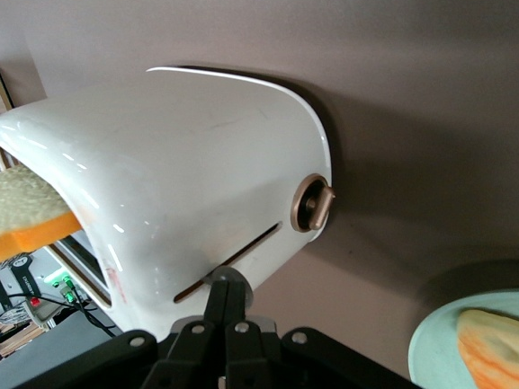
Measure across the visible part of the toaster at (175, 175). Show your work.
Physical size: about 14.9 cm
Opposite edges: (81, 227), (306, 103)
Apparent size = sqrt((306 - 81)^2 + (227 - 103)^2) = 257 px
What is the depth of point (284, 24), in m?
0.235
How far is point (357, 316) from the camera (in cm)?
30.1
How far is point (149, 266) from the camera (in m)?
0.153
